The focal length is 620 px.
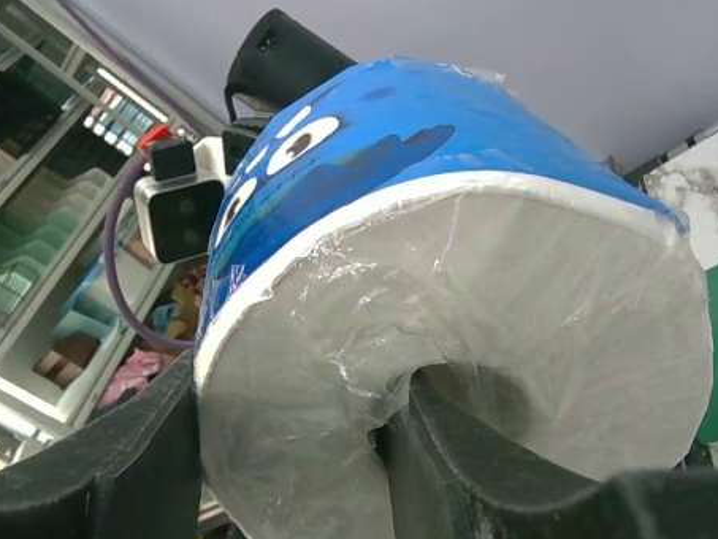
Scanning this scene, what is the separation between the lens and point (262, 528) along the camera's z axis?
13.0cm

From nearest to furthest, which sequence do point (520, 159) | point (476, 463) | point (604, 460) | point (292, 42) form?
point (476, 463) → point (520, 159) → point (604, 460) → point (292, 42)

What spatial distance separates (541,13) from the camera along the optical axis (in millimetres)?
634

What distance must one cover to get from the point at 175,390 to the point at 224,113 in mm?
703

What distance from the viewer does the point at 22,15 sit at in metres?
2.366

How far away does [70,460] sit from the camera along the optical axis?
8.0 centimetres

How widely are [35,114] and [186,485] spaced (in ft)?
9.100

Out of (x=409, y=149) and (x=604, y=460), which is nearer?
(x=409, y=149)

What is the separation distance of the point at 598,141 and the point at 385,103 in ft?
2.114

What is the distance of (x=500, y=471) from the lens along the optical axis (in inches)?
2.94

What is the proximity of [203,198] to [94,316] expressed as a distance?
2.088m

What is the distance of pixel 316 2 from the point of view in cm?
65.8

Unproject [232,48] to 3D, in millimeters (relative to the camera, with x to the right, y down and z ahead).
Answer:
(-145, -253, 707)

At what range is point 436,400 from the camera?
0.344 ft

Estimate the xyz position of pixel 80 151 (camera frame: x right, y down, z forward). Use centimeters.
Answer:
(-118.0, -49.9, 256.7)

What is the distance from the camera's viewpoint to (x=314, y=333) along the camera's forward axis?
0.360 ft

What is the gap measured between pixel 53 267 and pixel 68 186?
45.8 cm

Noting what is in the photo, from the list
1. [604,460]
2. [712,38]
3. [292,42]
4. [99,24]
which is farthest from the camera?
[99,24]

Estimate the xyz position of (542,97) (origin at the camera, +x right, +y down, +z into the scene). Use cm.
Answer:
(20.1, -18.8, 69.5)

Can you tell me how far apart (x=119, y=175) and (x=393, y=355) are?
272.2cm

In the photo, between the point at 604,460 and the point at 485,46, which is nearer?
the point at 604,460

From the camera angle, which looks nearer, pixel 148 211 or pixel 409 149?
pixel 409 149

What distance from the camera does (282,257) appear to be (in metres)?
0.105
